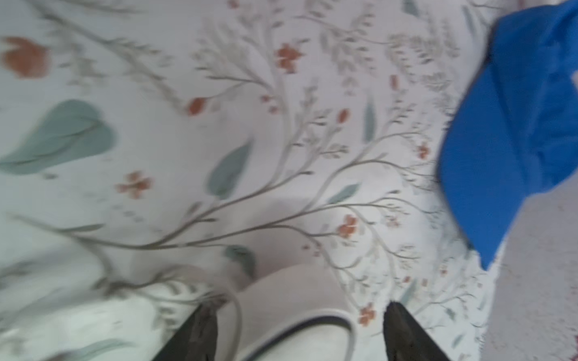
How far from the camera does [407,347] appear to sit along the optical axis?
78 mm

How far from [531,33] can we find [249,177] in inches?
10.77

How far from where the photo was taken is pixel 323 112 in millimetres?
159

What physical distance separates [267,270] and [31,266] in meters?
0.10

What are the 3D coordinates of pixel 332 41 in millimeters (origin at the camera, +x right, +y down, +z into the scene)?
(25, -76, 153)

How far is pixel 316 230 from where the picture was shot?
0.17 m

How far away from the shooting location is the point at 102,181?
10.8cm

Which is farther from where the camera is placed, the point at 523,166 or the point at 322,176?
the point at 523,166

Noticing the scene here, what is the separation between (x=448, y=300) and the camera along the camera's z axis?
0.976 ft

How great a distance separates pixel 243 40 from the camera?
126mm

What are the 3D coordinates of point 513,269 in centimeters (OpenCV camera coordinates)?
(34.0, 12.5, 40.4)

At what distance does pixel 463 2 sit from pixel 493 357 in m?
0.48

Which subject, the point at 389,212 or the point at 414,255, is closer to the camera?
the point at 389,212

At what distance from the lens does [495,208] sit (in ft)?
0.83

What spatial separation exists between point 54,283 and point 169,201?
46mm

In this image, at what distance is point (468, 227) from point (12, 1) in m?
0.32

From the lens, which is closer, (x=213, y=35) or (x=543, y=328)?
(x=213, y=35)

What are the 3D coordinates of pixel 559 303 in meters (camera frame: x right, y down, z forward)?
(0.368, 0.155, 0.360)

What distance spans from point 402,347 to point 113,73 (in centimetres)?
13.2

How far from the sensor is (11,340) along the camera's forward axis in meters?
0.10

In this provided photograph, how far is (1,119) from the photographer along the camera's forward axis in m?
0.09

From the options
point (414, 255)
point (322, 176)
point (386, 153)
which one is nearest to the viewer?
point (322, 176)

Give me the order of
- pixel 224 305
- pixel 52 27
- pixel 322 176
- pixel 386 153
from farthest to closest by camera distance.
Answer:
1. pixel 386 153
2. pixel 322 176
3. pixel 224 305
4. pixel 52 27
